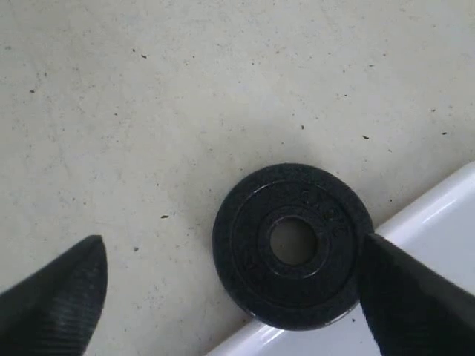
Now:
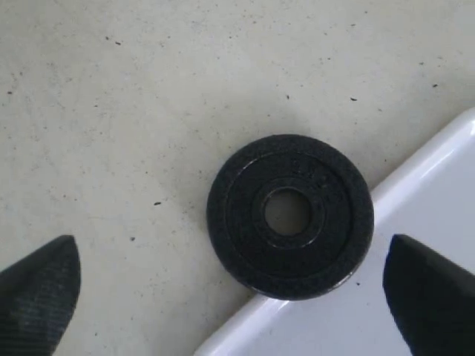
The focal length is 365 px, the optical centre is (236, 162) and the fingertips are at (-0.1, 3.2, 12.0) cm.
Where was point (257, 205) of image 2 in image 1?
[263, 230]
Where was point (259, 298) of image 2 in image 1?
[255, 324]
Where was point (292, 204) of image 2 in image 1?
[297, 233]
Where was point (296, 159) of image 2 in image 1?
[306, 189]
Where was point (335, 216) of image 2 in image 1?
[339, 251]
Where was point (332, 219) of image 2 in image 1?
[336, 253]
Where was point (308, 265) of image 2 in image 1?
[308, 296]
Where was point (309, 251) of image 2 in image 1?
[310, 282]
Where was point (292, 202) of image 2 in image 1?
[298, 232]
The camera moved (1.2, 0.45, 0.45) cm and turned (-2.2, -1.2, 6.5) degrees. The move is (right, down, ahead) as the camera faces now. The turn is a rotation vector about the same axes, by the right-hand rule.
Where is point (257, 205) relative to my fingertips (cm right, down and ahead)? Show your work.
Match in image 1: (263, 230)
Lens distortion: small
Without the rotation = (263, 230) rotated by (2.2, 1.2, -6.5) degrees = (277, 212)
Disparity in x = 277 - 257 = 20 px
Pixels from centre = 277 - 236 = 41 px
Depth = (focal length · move right - pixels from centre · move ahead) / disparity = (365 · 1.2 - 41 · 0.45) / 20 = (438 - 18.45) / 20 = 419.55 / 20 = 21.0 cm
Right of the camera = (x - centre x) · depth / focal length = (257 - 236) · 21.0 / 365 = 1.2 cm
Down from the camera = (y - centre y) · depth / focal length = (205 - 162) · 21.0 / 365 = 2.5 cm
Offset = (right, down, depth) - fingertips = (1.2, 2.5, 21.0) - (-0.1, 3.2, 12.0) = (1.3, -0.7, 9.0) cm
Between the fingers? no
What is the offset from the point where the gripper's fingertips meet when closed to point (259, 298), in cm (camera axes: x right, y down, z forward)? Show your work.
Match in image 1: (255, 324)
Lens distortion: small
Without the rotation = (255, 324) rotated by (2.2, 1.2, -6.5) degrees = (279, 304)
Disparity in x = 279 - 259 = 20 px
Pixels from centre = 279 - 236 = 43 px
Depth = (focal length · move right - pixels from centre · move ahead) / disparity = (365 · 1.2 - 43 · 0.45) / 20 = (438 - 19.35) / 20 = 418.65 / 20 = 20.9 cm
Right of the camera = (x - centre x) · depth / focal length = (259 - 236) · 20.9 / 365 = 1.3 cm
Down from the camera = (y - centre y) · depth / focal length = (298 - 162) · 20.9 / 365 = 7.8 cm
Offset = (right, down, depth) - fingertips = (1.3, 7.8, 20.9) - (-0.1, 3.2, 12.0) = (1.4, 4.6, 8.9) cm
Between the fingers? no
